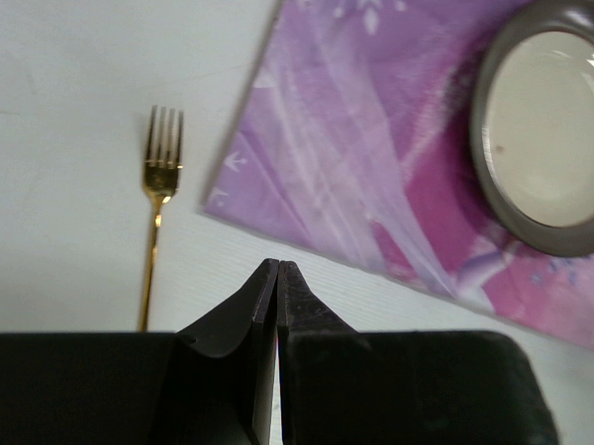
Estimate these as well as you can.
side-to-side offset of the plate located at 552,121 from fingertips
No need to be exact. 24 cm right
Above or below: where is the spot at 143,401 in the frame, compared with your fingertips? below
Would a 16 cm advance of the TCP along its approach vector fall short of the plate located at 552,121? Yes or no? yes
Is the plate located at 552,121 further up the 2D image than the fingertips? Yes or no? yes
